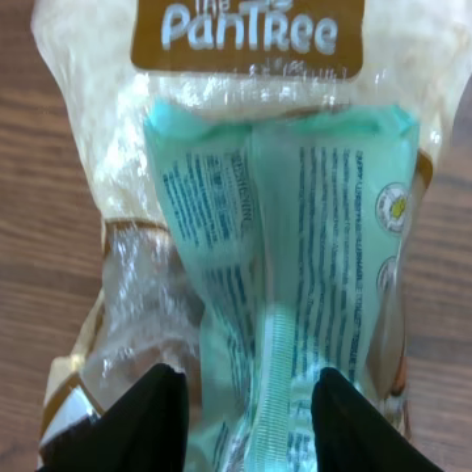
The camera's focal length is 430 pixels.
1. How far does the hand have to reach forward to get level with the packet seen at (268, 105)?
Around 7.0 cm.
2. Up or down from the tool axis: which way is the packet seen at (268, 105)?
Up.
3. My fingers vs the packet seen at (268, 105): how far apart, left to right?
0.8 cm to the right.
